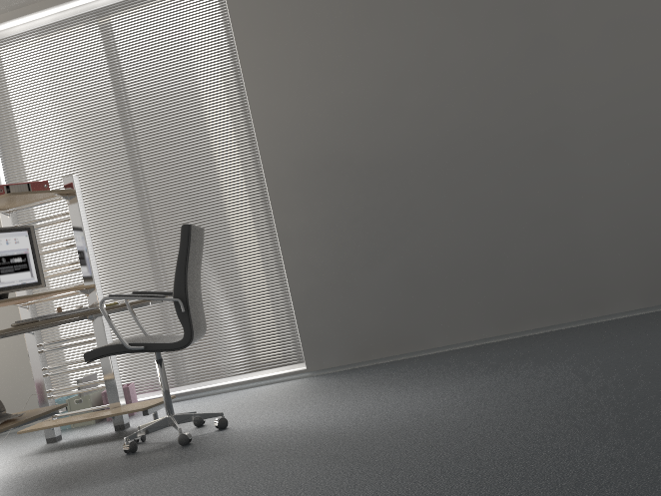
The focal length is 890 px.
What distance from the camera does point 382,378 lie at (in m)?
5.07

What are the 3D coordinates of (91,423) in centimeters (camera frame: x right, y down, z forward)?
(-160, 117, 591)

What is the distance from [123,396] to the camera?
5360 millimetres

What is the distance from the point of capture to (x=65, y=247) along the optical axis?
212 inches

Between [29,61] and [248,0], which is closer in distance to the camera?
[248,0]

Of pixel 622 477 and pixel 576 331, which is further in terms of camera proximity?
pixel 576 331

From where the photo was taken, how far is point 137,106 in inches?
245

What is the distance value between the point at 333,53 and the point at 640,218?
2.20 meters

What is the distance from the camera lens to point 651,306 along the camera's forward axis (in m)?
5.41

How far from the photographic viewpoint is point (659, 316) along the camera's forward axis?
16.8ft

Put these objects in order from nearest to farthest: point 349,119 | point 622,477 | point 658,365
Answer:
1. point 622,477
2. point 658,365
3. point 349,119

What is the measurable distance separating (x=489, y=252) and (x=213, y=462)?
2585mm

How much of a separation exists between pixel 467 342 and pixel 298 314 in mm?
1131

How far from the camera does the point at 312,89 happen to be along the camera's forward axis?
585 cm

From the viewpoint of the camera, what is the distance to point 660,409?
2.95 metres

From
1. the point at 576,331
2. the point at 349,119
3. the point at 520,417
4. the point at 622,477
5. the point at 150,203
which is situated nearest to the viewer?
the point at 622,477

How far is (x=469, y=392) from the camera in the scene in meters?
4.02

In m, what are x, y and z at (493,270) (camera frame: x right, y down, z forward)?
(1.03, 0.14, 5.62)

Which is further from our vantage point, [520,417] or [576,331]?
[576,331]

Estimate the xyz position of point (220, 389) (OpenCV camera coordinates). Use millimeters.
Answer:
(-753, 966, 6049)

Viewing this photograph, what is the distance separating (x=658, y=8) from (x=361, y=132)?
1.95 meters

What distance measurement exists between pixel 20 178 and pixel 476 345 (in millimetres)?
3489

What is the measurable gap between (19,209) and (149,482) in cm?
252
